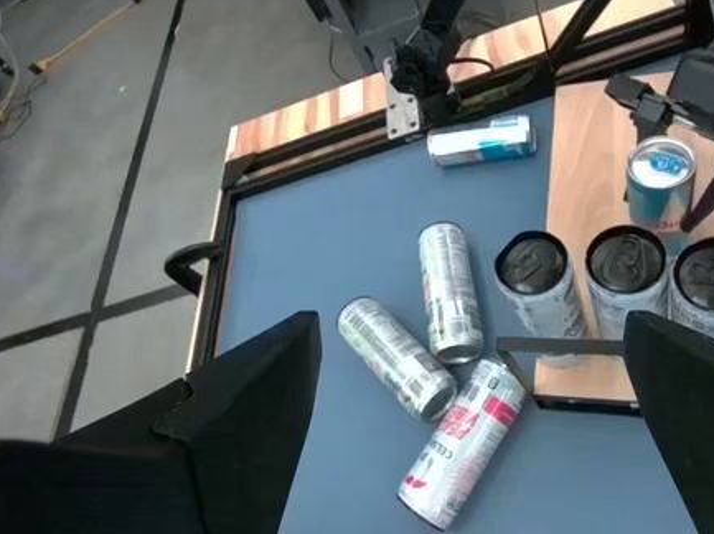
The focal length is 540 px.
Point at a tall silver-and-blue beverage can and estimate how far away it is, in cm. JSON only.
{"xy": [662, 160], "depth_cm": 43.7}
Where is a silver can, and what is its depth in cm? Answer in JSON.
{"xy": [625, 259], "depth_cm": 36.9}
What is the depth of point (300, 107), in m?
0.949
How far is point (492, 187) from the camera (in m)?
0.699
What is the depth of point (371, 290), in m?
0.681
